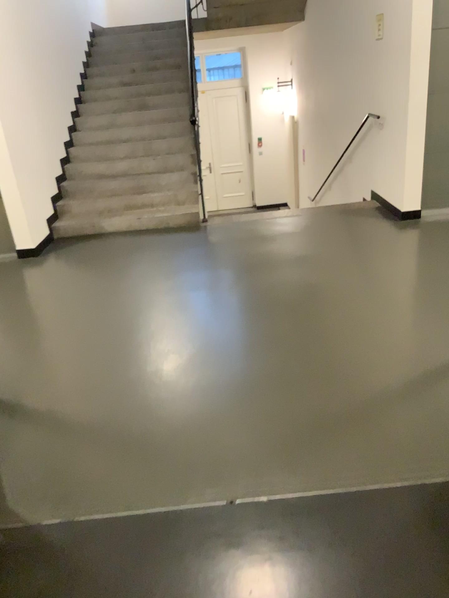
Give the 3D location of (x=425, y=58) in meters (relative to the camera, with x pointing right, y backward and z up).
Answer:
(1.70, -4.21, 1.97)

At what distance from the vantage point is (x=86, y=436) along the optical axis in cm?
226

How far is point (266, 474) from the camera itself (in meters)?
1.94

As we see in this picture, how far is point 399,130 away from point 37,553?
445cm

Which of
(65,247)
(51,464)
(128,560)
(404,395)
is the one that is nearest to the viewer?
(128,560)

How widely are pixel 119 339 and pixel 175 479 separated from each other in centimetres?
129

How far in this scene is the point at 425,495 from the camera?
1785 millimetres

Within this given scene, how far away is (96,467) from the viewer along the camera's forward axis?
208cm

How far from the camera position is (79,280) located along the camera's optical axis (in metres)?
4.05

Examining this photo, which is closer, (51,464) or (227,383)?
(51,464)

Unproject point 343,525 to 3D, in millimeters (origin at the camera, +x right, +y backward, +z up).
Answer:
(408, -1693, -791)

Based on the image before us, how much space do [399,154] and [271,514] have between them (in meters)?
3.86

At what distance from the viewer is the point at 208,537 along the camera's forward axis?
1696mm

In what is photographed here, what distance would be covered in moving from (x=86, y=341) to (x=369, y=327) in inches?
67.7

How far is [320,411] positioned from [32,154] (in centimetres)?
381

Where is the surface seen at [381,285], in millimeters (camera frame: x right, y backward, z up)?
(1086, -3441, 52)

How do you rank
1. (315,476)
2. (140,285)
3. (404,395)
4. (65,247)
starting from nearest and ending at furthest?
1. (315,476)
2. (404,395)
3. (140,285)
4. (65,247)

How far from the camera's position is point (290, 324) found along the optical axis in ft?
10.1

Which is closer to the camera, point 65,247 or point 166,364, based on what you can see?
point 166,364

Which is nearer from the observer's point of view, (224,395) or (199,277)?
(224,395)

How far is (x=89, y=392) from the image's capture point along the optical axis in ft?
8.50

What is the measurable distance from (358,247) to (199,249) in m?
1.39

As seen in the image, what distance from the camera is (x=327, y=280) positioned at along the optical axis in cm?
362
